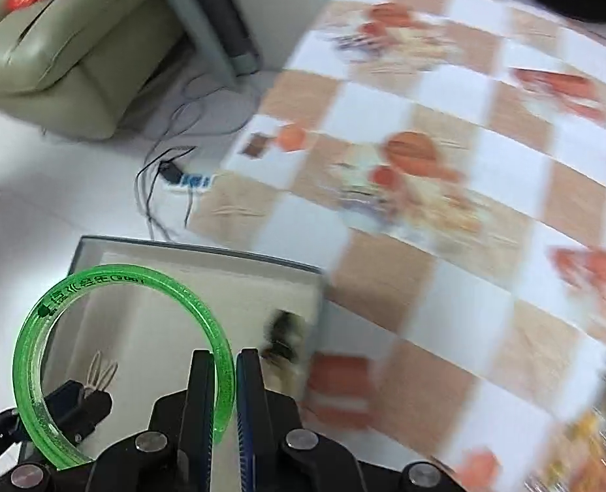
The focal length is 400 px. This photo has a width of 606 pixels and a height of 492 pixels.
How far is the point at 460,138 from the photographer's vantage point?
0.314 meters

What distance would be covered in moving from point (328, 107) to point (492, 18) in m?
0.222

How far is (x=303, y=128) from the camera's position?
0.346 meters

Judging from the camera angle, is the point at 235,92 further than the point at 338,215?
Yes

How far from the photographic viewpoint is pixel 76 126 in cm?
93.7

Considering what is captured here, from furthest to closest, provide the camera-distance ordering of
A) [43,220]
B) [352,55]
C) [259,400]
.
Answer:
[43,220], [352,55], [259,400]

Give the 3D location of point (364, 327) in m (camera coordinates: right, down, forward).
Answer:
(0.044, 0.057, 0.278)

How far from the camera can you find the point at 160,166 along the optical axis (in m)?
0.967

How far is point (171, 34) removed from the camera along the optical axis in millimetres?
1003

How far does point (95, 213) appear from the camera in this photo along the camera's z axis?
107.7 centimetres

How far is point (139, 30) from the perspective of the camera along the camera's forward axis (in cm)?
85.0

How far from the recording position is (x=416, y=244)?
292mm

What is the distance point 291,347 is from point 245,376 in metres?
0.178

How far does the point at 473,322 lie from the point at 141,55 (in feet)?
3.290

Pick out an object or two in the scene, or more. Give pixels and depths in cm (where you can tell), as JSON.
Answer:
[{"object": "green translucent bangle", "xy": [115, 280]}, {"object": "tray", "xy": [192, 261], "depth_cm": 30.1}]

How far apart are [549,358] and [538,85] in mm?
243

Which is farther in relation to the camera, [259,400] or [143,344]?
[143,344]

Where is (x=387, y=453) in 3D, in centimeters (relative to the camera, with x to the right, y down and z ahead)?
(6.3, 13.7, 24.3)
